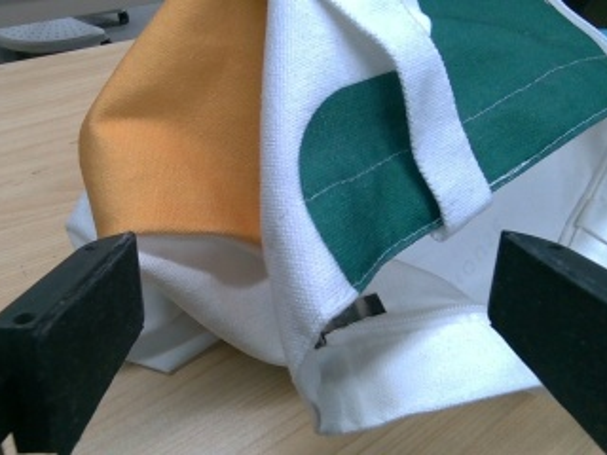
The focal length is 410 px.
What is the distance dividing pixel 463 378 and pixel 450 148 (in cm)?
8.1

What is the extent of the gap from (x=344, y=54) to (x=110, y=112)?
8.8cm

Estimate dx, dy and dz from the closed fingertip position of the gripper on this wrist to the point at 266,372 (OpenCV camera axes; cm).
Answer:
(-2.1, 6.8, 9.8)

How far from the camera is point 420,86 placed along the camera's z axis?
11.8 cm

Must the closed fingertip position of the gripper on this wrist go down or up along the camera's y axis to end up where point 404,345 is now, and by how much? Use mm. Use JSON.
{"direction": "down", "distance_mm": 34}

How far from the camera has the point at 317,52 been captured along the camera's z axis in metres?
0.117

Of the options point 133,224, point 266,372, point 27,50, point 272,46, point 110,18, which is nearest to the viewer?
point 272,46

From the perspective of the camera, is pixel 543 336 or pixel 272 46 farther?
pixel 272 46

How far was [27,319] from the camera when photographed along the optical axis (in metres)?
0.063

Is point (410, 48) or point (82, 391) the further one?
point (410, 48)

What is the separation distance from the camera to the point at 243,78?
6.16 inches

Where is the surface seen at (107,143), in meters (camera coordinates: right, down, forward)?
(-0.072, -0.031, 0.145)

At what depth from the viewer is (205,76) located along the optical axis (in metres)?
0.156

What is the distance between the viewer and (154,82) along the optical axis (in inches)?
5.95

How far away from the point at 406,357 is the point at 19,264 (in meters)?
0.230

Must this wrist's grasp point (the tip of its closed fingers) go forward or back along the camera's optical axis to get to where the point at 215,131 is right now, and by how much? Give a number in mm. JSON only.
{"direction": "forward", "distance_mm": 44}

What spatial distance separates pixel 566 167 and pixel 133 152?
0.281 metres

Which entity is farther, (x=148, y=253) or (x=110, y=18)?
(x=110, y=18)

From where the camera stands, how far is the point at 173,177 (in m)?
0.150

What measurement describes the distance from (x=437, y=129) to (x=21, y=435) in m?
0.120

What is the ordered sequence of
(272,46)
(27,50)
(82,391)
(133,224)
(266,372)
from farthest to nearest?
(27,50), (266,372), (133,224), (272,46), (82,391)

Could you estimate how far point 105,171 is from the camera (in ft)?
0.465

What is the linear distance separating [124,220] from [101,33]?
6.249 feet

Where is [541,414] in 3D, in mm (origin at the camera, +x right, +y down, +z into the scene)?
(117, 92, 210)

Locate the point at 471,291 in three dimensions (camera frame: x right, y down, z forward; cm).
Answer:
(9.9, 3.8, 25.1)

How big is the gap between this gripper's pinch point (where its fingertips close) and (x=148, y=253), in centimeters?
6.3

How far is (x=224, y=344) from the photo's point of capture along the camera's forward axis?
0.731 feet
